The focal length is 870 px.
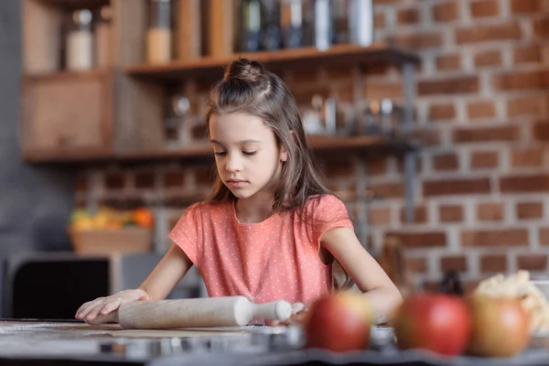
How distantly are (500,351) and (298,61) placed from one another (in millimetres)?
2250

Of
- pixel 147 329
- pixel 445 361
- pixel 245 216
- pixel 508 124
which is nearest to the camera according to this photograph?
pixel 445 361

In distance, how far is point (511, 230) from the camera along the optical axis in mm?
2777

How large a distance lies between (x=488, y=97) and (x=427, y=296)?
2.16 m

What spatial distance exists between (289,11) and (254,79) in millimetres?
1330

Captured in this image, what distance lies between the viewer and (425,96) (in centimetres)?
290

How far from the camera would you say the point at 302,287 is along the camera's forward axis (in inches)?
63.3

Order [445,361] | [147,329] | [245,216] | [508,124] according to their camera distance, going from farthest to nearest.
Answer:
[508,124], [245,216], [147,329], [445,361]

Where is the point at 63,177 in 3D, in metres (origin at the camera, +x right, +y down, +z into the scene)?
(-0.82, -0.02, 3.40)

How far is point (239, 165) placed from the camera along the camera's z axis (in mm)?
1468

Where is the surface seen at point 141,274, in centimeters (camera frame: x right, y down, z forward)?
(-46, 31, 298)

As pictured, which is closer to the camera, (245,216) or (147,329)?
(147,329)

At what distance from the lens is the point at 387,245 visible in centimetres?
270

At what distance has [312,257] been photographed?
1.62m

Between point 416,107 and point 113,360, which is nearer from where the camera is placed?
point 113,360

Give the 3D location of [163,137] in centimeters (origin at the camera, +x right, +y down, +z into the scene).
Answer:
(-42, -17, 330)

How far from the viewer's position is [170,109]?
329 cm

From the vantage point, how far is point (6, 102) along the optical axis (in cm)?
323

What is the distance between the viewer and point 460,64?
9.41ft

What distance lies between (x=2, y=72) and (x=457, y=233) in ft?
5.72

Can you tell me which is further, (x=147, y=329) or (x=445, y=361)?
(x=147, y=329)

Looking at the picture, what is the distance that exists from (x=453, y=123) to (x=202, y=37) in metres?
0.95

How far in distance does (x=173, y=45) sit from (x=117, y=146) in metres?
0.43
